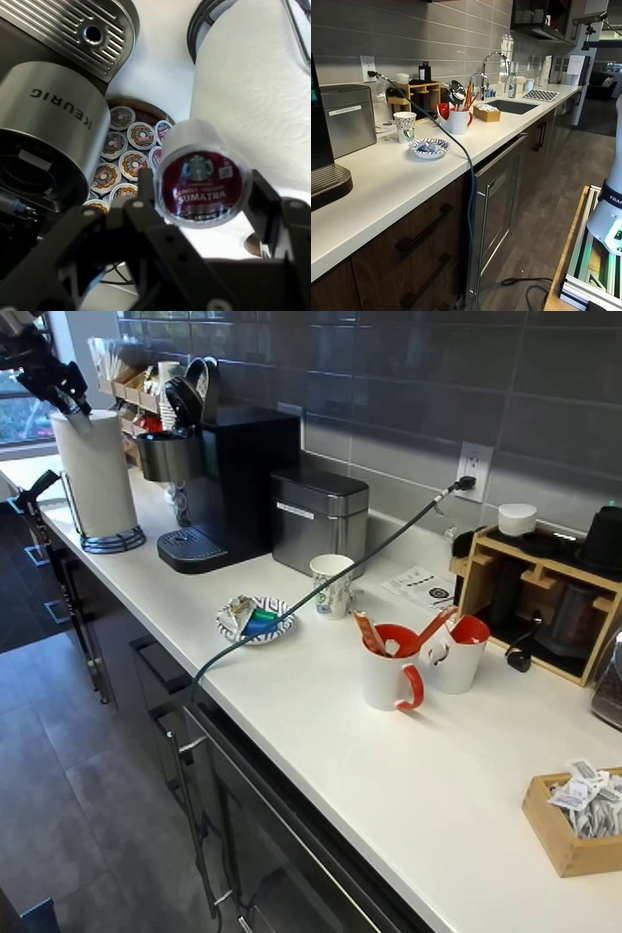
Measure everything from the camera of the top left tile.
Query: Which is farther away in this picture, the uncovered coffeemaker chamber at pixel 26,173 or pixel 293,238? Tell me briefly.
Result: Looks like the uncovered coffeemaker chamber at pixel 26,173.
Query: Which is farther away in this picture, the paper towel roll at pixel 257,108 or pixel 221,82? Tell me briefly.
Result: Looks like pixel 221,82.
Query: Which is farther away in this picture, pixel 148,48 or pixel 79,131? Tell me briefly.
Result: Looks like pixel 148,48.
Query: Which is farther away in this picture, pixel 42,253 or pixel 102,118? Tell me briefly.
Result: Looks like pixel 102,118.
